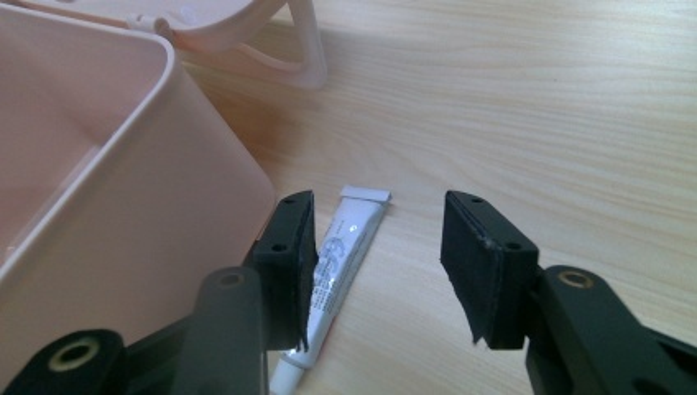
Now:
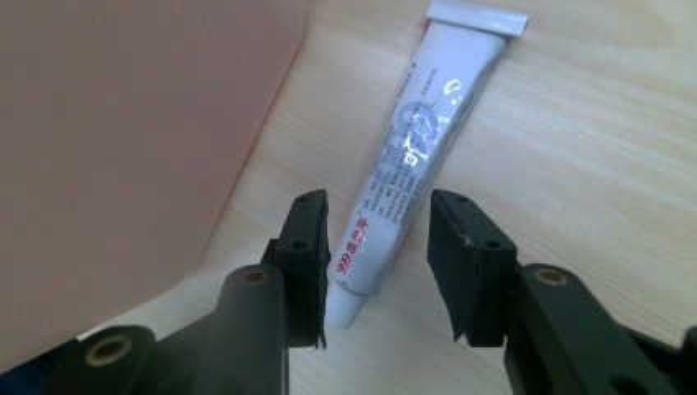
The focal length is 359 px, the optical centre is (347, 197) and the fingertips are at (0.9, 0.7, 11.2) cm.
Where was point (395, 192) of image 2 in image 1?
[320, 290]
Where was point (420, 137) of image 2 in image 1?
[334, 256]
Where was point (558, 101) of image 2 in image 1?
[417, 235]
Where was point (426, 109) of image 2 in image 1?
[338, 241]
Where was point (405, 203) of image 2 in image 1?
[326, 296]
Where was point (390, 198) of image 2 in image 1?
[317, 294]
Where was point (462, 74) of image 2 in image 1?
[358, 222]
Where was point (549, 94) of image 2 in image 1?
[413, 232]
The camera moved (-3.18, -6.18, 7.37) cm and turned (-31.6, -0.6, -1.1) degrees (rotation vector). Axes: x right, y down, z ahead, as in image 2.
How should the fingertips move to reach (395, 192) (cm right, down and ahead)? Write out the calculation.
In image 1: (320, 290)
Lens distortion: small
Without the rotation = (320, 290) rotated by (31.6, 0.6, 1.1) degrees = (324, 86)
Shift in y = 86 − 192 = -106 px
Pixels from centre = 86 − 197 = -111 px
Depth = (focal length × move down − pixels from centre × move ahead) ÷ shift = (359 × (-6.18) − (-111) × 7.37) ÷ (-106) = (-2218.62 − (-818.07)) ÷ (-106) = -1400.55 ÷ (-106) = 13.2 cm
Right of the camera = (x − centre x) × depth ÷ focal length = (395 − 347) × 13.2 ÷ 359 = 1.8 cm
Down from the camera = (y − centre y) × depth ÷ focal length = (192 − 197) × 13.2 ÷ 359 = -0.2 cm
Offset = (right, down, depth) − fingertips = (1.8, -0.2, 13.2) − (0.9, 0.7, 11.2) = (0.9, -0.9, 2.0) cm
Between the fingers? no
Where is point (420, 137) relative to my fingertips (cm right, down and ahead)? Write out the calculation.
In image 1: (334, 256)
Lens distortion: small
Without the rotation = (334, 256) rotated by (31.6, 0.6, 1.1) degrees = (338, 50)
Shift in y = 50 − 137 = -87 px
Pixels from centre = 50 − 197 = -147 px
Depth = (focal length × move down − pixels from centre × move ahead) ÷ shift = (359 × (-6.18) − (-147) × 7.37) ÷ (-87) = (-2218.62 − (-1083.39)) ÷ (-87) = -1135.23 ÷ (-87) = 13.0 cm
Right of the camera = (x − centre x) × depth ÷ focal length = (420 − 347) × 13.0 ÷ 359 = 2.6 cm
Down from the camera = (y − centre y) × depth ÷ focal length = (137 − 197) × 13.0 ÷ 359 = -2.2 cm
Offset = (right, down, depth) − fingertips = (2.6, -2.2, 13.0) − (0.9, 0.7, 11.2) = (1.7, -2.9, 1.8) cm
Between the fingers? no
